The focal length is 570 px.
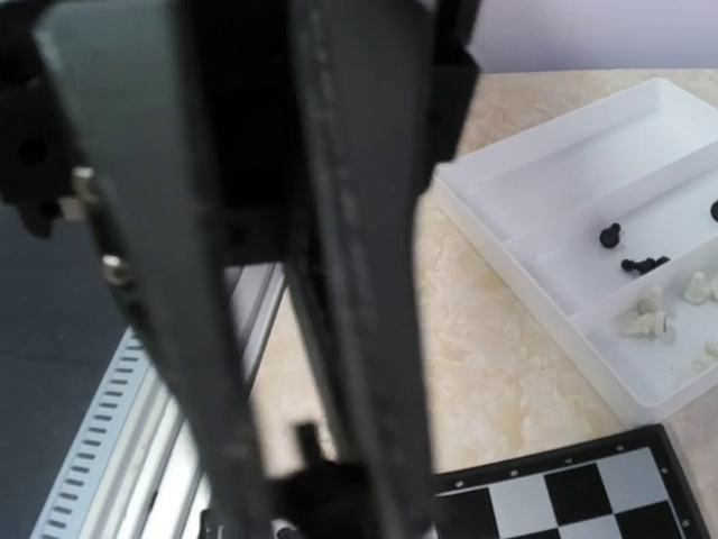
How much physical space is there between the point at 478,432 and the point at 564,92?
405 mm

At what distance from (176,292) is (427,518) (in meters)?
0.040

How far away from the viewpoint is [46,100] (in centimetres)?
8.9

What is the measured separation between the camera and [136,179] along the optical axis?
6.4 centimetres

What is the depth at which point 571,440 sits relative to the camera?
32.9 centimetres

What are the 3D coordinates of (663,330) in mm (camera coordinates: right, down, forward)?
(208, 41, 354)

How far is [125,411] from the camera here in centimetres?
41.0

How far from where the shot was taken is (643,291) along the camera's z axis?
0.371m

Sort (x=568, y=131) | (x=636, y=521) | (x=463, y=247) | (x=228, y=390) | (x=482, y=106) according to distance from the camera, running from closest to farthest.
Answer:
(x=228, y=390), (x=636, y=521), (x=463, y=247), (x=568, y=131), (x=482, y=106)

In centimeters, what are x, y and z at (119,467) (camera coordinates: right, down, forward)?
(-16.6, 14.0, 37.8)

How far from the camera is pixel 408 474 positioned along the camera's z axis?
0.065m

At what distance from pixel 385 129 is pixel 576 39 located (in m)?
0.639

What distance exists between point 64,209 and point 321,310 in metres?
0.063

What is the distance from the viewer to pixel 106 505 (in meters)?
0.358

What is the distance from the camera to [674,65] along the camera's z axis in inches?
23.55

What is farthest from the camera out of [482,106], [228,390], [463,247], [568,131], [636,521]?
[482,106]

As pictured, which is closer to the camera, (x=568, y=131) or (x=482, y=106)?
(x=568, y=131)

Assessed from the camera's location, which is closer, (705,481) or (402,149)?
(402,149)

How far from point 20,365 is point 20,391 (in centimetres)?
3.1

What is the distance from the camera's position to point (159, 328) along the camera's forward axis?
62mm

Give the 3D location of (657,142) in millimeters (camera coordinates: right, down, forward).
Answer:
(287, -120, 495)

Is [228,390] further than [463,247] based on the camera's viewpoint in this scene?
No

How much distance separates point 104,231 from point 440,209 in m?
0.414
